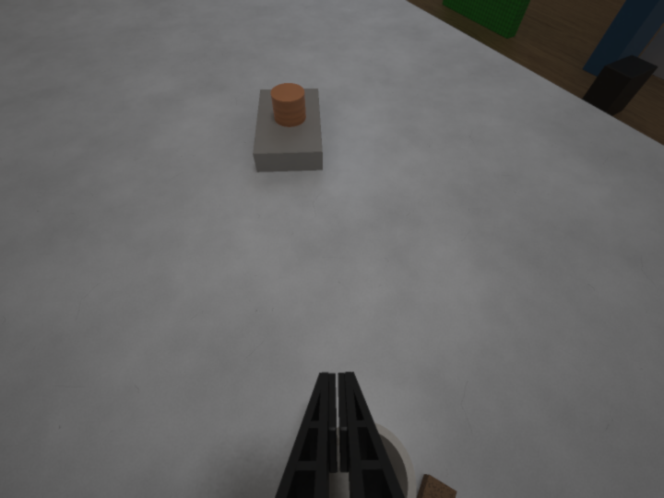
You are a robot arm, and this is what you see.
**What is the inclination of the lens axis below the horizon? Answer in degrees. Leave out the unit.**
56

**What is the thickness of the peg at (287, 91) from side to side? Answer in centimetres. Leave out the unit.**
2.6

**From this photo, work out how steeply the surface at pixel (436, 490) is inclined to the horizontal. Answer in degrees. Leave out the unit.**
0

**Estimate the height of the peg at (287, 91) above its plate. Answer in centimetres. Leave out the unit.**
2.2

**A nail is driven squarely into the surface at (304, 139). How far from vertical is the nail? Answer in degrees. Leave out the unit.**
0

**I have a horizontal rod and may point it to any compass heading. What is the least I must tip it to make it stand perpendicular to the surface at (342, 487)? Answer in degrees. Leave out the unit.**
90

